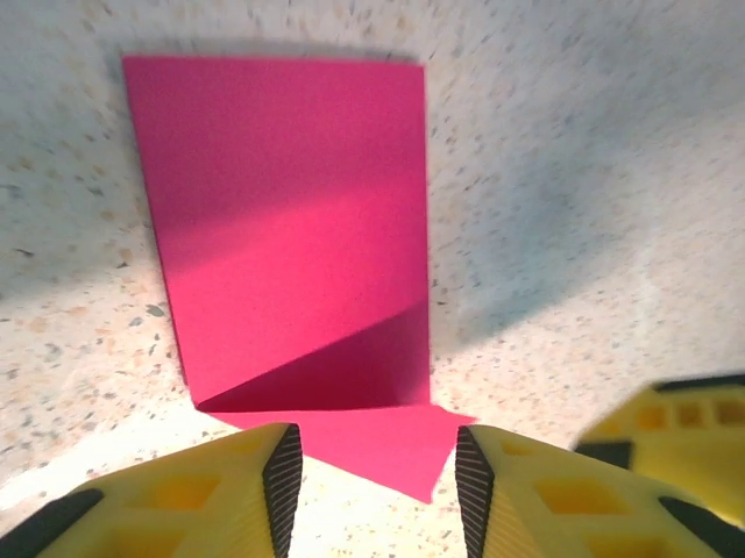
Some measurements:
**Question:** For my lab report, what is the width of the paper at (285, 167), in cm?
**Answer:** Approximately 9.4 centimetres

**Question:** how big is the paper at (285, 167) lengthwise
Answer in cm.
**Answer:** Approximately 14.2 centimetres

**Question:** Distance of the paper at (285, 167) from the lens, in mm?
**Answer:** Approximately 142 millimetres

